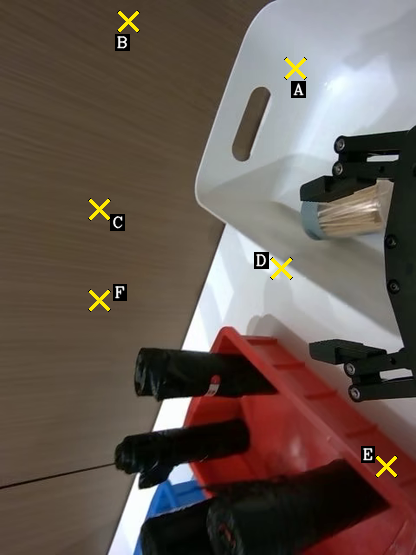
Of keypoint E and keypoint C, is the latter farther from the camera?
yep
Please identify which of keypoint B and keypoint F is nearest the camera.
keypoint B
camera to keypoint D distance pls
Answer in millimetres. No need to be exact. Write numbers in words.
four hundred twenty millimetres
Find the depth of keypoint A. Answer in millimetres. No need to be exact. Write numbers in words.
three hundred sixty-five millimetres
